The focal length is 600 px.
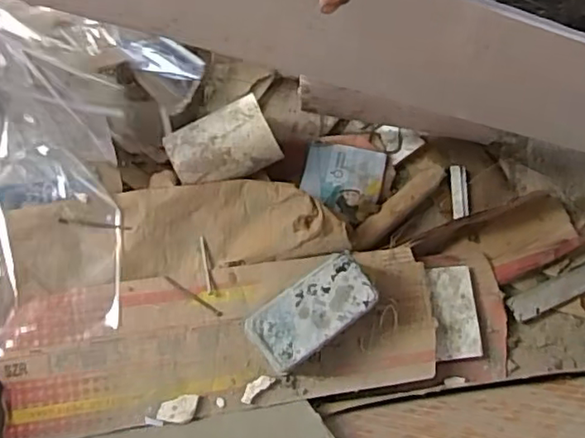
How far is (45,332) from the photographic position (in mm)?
669

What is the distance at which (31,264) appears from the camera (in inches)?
26.99

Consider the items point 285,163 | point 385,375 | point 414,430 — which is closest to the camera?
point 414,430

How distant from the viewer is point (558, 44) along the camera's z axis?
2.677ft

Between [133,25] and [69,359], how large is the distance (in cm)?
36.0

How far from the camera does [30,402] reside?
2.160 ft

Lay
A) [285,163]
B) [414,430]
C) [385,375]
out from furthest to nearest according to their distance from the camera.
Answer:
[285,163] > [385,375] > [414,430]

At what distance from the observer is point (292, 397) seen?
68.9 cm

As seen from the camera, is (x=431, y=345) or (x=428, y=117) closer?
(x=431, y=345)

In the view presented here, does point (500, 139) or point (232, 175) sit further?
point (500, 139)

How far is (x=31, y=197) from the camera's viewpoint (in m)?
0.71

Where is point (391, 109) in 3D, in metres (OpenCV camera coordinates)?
(0.125, -0.138, 0.759)

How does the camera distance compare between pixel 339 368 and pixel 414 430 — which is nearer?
pixel 414 430

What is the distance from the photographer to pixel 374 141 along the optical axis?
2.706ft

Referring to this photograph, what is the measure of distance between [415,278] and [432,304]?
36 mm

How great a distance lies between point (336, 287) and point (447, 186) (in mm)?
247

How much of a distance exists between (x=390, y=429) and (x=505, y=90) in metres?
0.49

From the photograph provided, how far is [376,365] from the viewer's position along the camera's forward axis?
0.69 meters

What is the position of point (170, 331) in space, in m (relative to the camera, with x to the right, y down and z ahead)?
(-0.137, 0.127, 0.684)

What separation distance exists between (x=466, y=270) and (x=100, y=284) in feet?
1.42

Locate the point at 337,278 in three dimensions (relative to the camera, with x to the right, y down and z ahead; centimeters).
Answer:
(4.8, 6.4, 65.3)

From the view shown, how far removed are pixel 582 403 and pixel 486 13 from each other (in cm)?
51.2

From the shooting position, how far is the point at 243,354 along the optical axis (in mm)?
685
